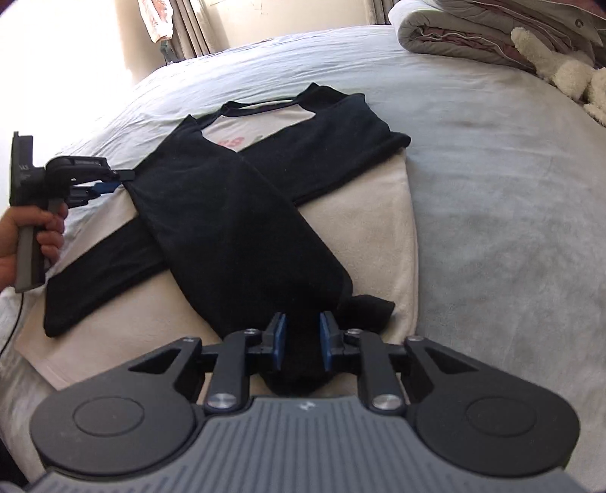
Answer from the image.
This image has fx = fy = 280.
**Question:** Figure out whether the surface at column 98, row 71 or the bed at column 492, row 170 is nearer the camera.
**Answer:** the bed at column 492, row 170

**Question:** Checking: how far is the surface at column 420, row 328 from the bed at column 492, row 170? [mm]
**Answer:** 178 mm

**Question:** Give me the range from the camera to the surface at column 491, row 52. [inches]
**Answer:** 17.5 in

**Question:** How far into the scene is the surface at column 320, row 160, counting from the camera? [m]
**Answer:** 0.255 m

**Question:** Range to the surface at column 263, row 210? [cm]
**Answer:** 21.6 cm

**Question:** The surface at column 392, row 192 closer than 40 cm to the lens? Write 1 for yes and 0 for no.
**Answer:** 1

